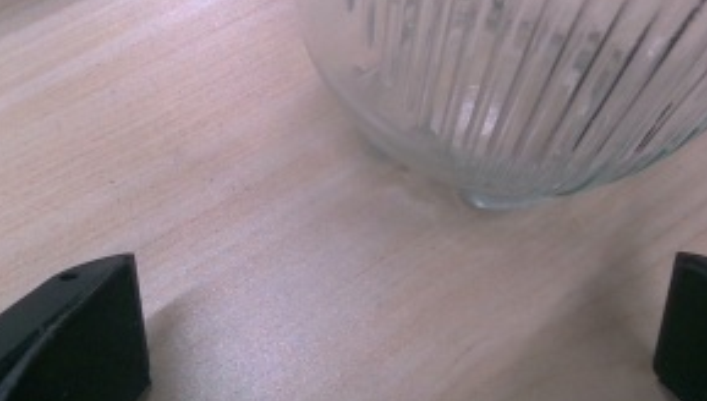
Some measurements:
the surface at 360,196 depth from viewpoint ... 4 in
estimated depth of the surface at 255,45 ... 5 in
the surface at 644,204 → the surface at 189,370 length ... 4 in
